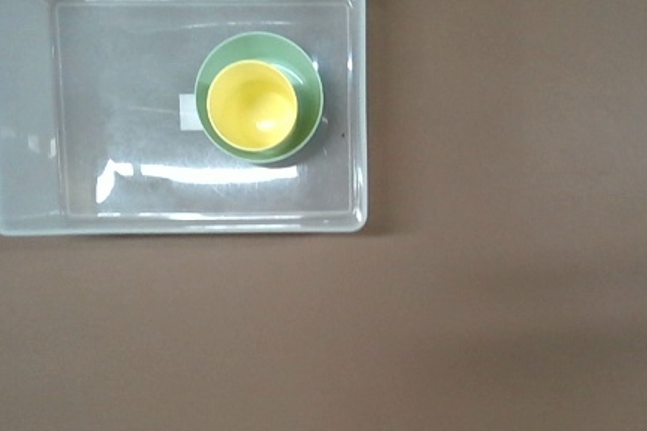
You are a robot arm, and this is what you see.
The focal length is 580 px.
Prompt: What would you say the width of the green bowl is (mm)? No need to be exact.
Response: 119 mm

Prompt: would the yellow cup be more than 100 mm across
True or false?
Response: false

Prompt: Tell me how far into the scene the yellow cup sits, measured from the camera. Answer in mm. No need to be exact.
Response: 522 mm

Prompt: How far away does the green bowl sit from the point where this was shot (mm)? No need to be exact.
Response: 545 mm

